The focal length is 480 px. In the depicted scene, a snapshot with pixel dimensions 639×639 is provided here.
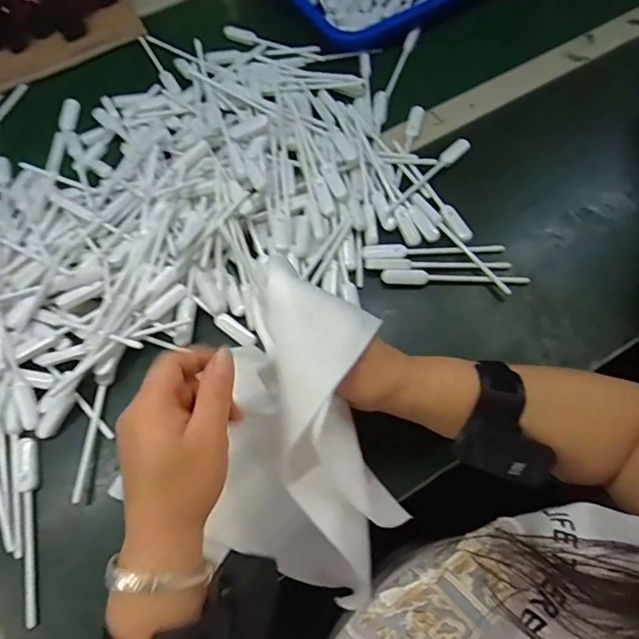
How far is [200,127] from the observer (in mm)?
529

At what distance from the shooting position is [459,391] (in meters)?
0.353

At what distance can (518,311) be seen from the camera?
461 mm

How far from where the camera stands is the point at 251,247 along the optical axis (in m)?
0.473

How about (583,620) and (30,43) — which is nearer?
(583,620)

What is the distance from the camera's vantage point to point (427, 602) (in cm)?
30.0

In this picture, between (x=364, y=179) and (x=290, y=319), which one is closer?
(x=290, y=319)

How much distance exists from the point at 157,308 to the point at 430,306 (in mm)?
259

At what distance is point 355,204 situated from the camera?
49.9 centimetres

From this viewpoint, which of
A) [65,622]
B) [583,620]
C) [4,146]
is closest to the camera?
[583,620]

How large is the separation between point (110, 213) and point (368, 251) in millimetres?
259

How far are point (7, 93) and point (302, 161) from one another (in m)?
0.382

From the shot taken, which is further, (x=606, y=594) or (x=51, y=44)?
(x=51, y=44)

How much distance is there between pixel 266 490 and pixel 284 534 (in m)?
0.037

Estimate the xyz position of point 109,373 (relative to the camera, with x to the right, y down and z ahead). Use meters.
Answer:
(-0.187, 0.048, 0.426)

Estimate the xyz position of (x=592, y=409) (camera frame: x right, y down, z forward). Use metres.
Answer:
(0.218, 0.072, 0.381)

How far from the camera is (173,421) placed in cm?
27.6

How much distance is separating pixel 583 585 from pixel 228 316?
0.333m

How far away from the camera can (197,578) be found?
0.272 m

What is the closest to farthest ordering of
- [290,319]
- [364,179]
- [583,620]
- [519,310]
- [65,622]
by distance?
1. [583,620]
2. [290,319]
3. [65,622]
4. [519,310]
5. [364,179]

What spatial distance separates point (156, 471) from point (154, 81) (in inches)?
20.22

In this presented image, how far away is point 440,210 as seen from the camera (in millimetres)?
502

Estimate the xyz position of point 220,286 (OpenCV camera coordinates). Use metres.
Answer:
(-0.095, -0.031, 0.456)
